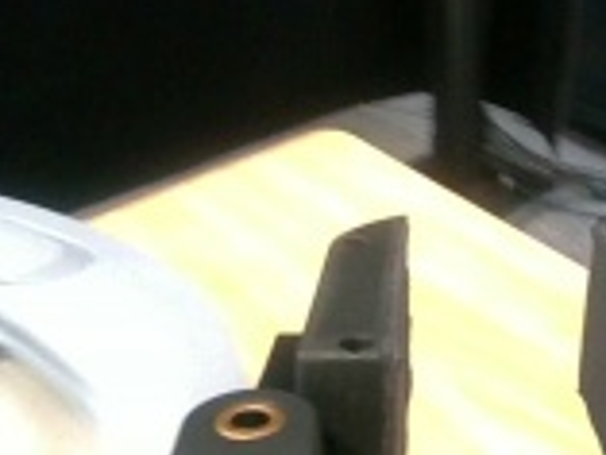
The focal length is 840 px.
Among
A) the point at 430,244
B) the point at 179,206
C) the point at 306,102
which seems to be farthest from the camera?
the point at 306,102

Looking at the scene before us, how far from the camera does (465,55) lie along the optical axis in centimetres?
163.2

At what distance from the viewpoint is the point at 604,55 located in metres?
1.624

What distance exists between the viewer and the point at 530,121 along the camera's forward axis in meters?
1.732

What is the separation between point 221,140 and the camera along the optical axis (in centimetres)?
168.5

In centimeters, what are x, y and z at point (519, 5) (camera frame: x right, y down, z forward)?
(42.4, -43.3, 160.9)

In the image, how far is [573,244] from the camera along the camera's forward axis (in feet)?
5.291

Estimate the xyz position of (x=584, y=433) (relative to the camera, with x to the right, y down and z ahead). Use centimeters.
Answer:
(15.4, 11.3, 43.9)

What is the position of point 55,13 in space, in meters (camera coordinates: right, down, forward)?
(-0.386, -0.340, 1.408)

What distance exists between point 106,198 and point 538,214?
2.816ft

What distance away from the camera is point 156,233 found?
66.0cm

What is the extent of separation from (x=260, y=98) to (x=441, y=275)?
116.1cm

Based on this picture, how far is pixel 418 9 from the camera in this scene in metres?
1.777

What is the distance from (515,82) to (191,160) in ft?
2.215

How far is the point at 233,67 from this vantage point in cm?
161.9

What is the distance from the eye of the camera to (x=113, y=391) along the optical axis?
0.447 ft

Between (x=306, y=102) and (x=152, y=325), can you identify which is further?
(x=306, y=102)

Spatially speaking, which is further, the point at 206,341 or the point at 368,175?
the point at 368,175

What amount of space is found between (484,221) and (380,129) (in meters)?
1.318

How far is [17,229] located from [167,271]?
0.126 feet

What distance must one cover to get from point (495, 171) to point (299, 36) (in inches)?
20.38

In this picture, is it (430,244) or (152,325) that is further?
(430,244)

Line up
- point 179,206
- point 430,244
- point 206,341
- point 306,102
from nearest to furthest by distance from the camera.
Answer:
point 206,341 < point 430,244 < point 179,206 < point 306,102
